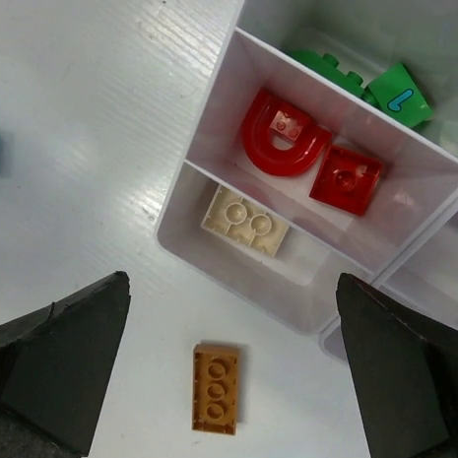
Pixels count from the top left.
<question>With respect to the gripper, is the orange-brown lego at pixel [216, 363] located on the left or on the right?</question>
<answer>Left</answer>
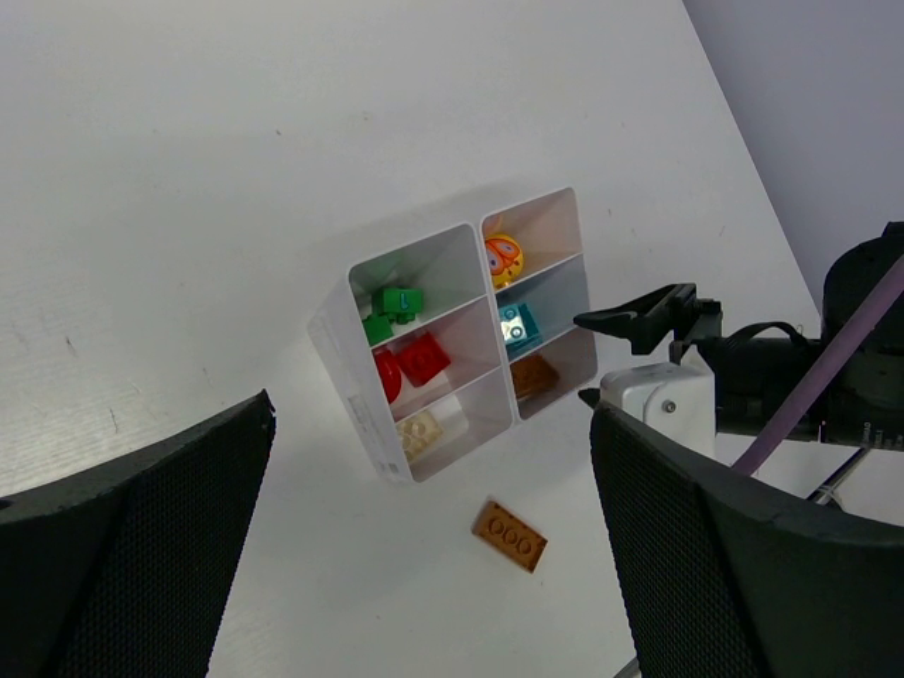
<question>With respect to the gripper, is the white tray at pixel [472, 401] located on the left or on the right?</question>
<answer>Right</answer>
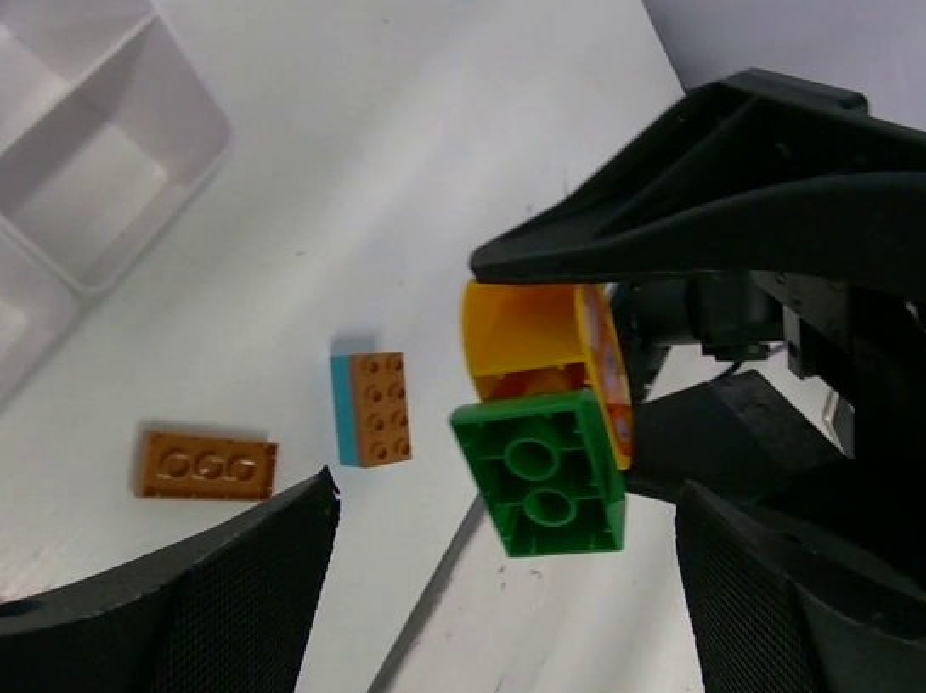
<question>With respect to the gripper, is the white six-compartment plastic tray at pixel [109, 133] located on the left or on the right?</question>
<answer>Left</answer>
